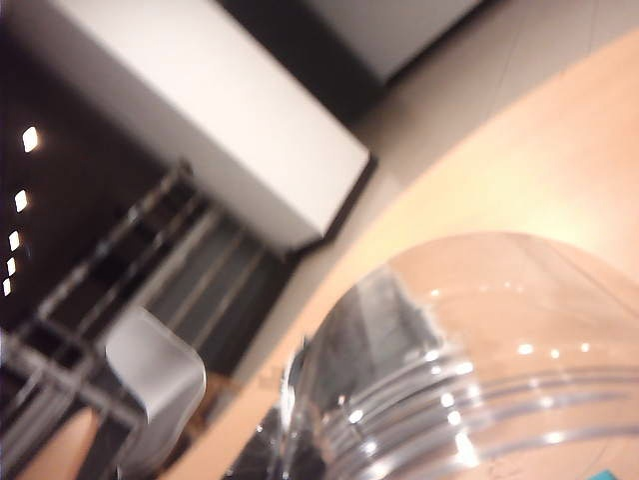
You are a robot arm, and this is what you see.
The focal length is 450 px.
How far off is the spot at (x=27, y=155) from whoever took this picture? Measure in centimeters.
298.1 cm
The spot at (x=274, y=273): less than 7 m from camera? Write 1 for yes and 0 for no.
1
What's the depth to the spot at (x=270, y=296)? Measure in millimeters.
3390 mm
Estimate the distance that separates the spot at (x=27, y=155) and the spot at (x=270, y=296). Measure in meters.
1.864 m
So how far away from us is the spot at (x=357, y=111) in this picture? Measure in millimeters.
5337 mm
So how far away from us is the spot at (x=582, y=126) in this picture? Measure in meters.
0.436 m
